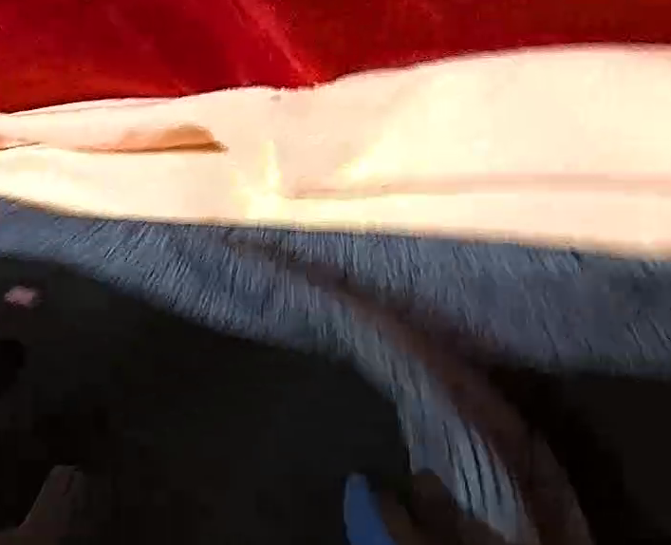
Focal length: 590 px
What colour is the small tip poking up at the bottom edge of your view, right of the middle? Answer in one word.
Blue

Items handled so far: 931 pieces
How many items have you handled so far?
931 pieces

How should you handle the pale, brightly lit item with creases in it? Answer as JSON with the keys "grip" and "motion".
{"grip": "light pinch on an edge or fold", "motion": "lift slowly and avoid bunching or snagging it"}

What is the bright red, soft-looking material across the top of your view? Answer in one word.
Cloth

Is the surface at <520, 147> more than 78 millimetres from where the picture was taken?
Yes

